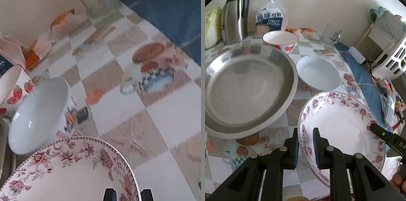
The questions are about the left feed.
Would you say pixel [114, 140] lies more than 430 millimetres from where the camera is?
No.
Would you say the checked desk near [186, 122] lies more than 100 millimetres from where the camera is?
Yes.
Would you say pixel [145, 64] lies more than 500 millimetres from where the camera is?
No.
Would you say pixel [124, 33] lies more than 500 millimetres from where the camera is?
No.
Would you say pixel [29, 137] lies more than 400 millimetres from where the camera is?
No.
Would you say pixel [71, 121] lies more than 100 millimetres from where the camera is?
Yes.
